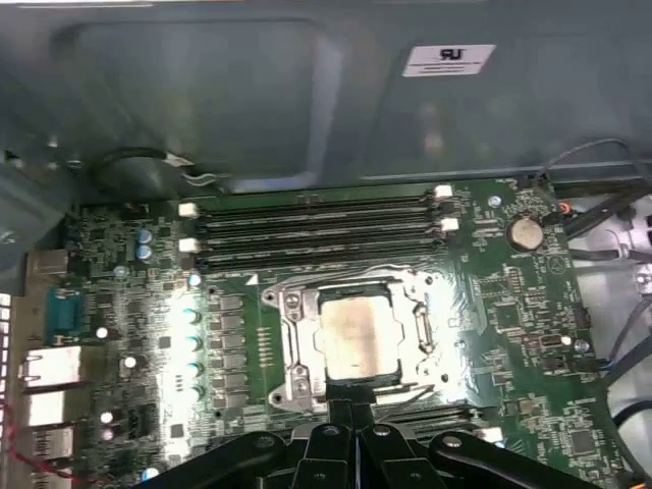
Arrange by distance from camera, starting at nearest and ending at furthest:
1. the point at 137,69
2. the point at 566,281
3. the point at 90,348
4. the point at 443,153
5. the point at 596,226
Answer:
the point at 137,69 < the point at 90,348 < the point at 443,153 < the point at 566,281 < the point at 596,226

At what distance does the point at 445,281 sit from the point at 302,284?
8.7 cm

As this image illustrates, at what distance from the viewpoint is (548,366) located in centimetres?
23.7

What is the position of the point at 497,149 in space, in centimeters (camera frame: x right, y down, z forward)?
(9.8, -5.7, 22.7)

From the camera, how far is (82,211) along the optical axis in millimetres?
237

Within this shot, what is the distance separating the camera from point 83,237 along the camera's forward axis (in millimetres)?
233

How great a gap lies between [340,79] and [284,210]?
0.336 feet

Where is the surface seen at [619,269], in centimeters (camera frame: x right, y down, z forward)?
(20.2, 1.3, 27.3)

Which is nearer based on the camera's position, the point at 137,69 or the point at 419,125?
the point at 137,69

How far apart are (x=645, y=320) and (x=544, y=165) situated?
0.404 ft

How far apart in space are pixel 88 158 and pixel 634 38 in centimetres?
23.0

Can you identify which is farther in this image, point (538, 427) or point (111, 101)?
point (538, 427)

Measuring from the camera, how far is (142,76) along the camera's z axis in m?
0.142

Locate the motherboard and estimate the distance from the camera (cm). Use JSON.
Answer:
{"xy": [509, 336], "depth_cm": 24.0}

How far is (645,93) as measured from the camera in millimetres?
184

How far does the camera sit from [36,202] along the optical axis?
6.59 inches

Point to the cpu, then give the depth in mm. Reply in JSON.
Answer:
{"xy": [356, 336], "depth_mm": 224}

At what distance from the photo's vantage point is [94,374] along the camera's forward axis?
20.6 cm

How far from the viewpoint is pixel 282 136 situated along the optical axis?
0.195 m
